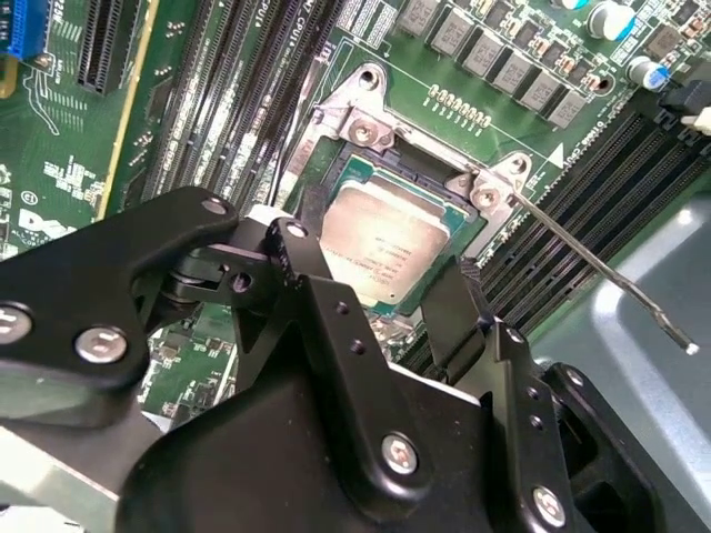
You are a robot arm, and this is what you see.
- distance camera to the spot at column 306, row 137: 13.6 cm
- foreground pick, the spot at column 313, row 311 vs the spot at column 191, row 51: The spot at column 313, row 311
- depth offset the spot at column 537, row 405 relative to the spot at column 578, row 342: -8.3 cm
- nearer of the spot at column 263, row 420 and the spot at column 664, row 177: The spot at column 263, row 420
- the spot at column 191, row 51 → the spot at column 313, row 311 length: 8.6 cm
